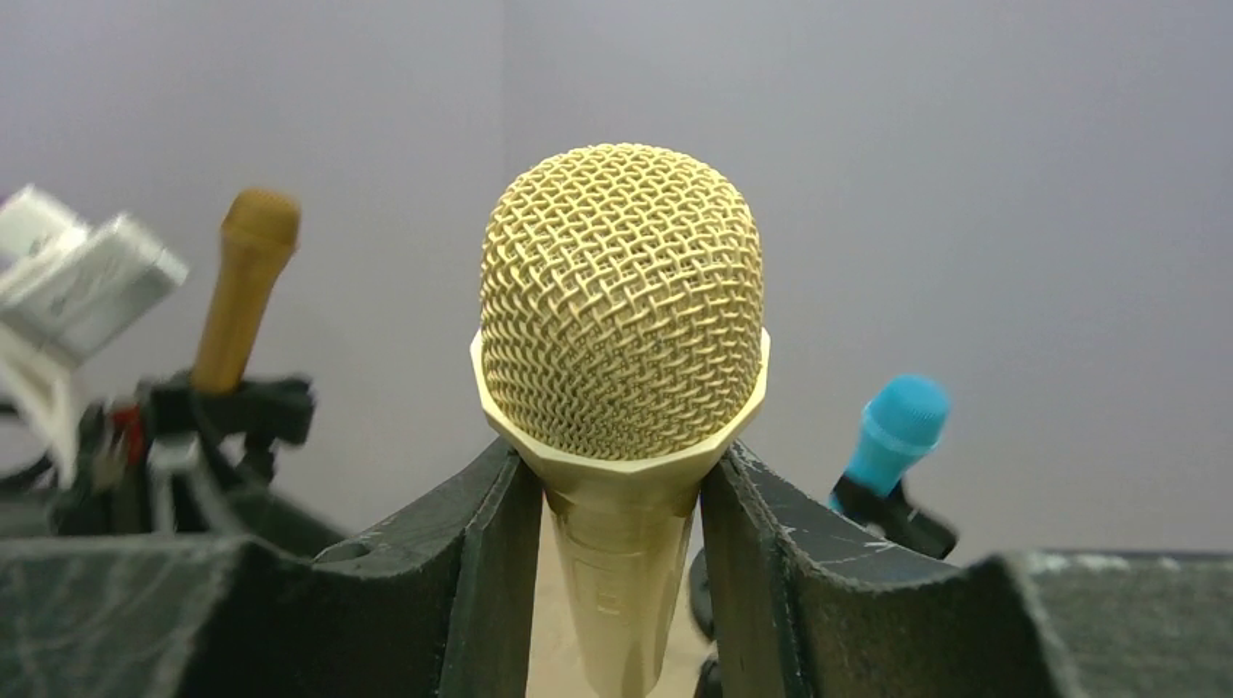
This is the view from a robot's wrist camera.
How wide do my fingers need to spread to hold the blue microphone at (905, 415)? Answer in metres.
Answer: 0.047
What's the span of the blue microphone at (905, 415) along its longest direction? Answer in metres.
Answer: 0.089
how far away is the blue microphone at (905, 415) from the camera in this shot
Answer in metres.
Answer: 0.392
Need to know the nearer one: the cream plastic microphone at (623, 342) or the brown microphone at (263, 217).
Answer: cream plastic microphone
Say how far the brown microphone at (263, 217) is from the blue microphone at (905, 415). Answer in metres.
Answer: 0.437
